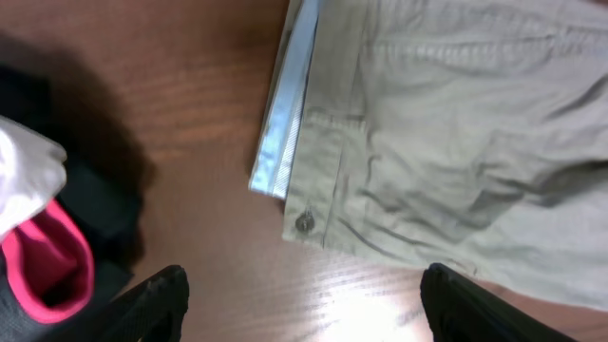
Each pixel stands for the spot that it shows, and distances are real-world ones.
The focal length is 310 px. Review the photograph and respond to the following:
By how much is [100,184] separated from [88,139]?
0.081 m

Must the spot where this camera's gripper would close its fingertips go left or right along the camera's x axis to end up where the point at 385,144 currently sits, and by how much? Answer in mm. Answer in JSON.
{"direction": "right", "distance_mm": 70}

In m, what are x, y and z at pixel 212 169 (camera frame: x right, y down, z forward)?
(-0.082, -0.002, 0.269)

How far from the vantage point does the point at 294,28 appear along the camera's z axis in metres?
0.264

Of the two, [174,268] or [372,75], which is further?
[372,75]

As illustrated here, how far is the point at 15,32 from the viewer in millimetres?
261

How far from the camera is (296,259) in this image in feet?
0.897

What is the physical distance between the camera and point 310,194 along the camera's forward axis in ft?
0.888

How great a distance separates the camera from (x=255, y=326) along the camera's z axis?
27.6 cm

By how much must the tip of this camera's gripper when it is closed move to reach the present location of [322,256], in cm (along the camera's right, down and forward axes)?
(1.5, 4.1, 17.8)

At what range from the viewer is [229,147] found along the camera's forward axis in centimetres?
26.8

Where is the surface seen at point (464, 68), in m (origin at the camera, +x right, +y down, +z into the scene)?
(0.137, -0.089, 0.267)

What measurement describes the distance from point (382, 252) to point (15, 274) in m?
0.251

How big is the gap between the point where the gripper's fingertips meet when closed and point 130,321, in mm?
47

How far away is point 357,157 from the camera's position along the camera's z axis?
270 millimetres

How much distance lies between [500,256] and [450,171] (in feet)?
0.294

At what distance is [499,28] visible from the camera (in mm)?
266

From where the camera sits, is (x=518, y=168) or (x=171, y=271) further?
(x=518, y=168)

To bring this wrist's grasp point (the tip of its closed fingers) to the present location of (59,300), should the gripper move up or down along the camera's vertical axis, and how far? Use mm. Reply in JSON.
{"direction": "down", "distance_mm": 44}

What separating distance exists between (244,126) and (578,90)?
0.967ft

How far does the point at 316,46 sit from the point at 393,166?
0.406 ft

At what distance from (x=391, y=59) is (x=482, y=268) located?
20.3cm

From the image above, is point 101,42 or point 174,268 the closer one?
point 174,268

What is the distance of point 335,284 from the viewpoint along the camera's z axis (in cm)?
27.5

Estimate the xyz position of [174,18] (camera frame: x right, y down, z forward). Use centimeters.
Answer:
(-11.3, -13.1, 26.2)
